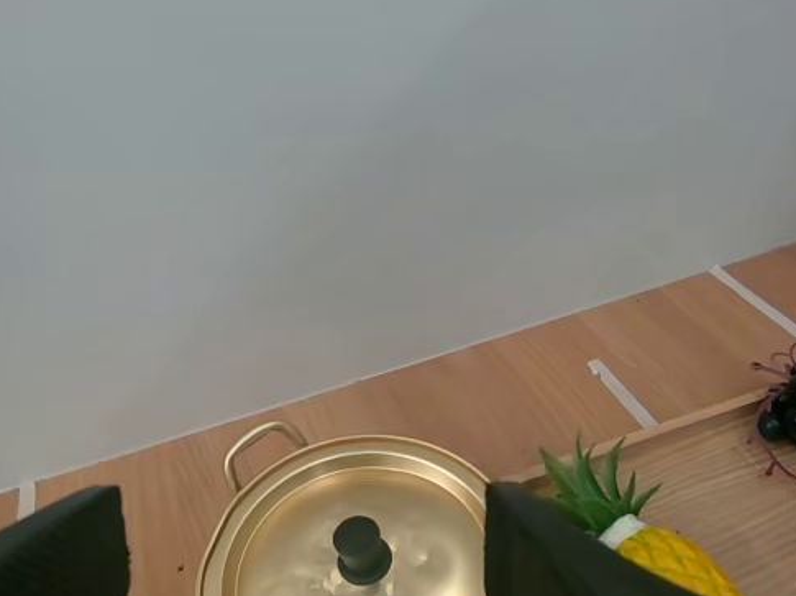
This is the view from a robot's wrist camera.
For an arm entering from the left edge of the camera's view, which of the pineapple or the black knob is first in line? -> the black knob
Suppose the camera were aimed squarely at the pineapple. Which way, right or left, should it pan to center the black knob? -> left
